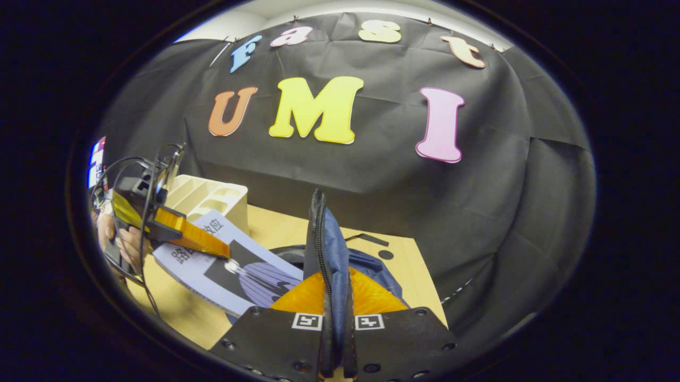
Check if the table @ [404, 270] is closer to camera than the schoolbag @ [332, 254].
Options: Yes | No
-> No
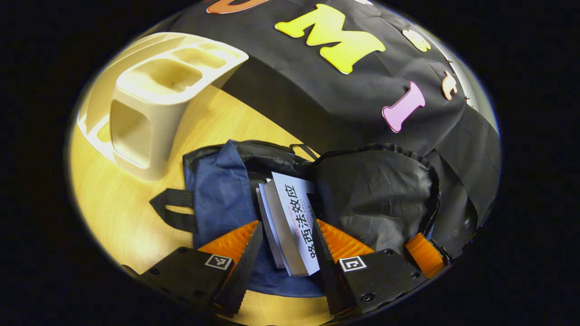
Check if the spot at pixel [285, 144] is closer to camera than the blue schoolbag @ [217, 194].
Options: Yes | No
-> No
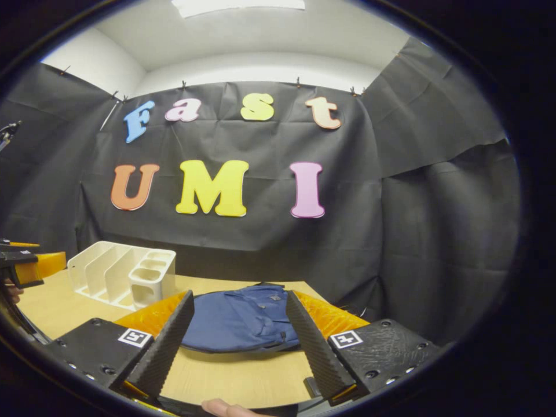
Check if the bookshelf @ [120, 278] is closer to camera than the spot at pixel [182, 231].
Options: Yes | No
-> Yes
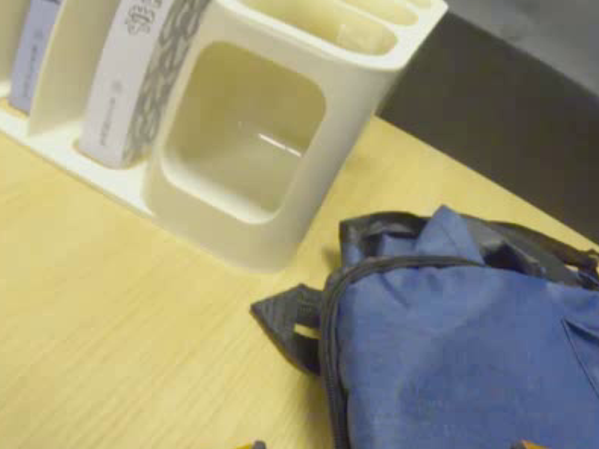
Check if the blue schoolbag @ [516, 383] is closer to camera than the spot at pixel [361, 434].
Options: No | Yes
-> No
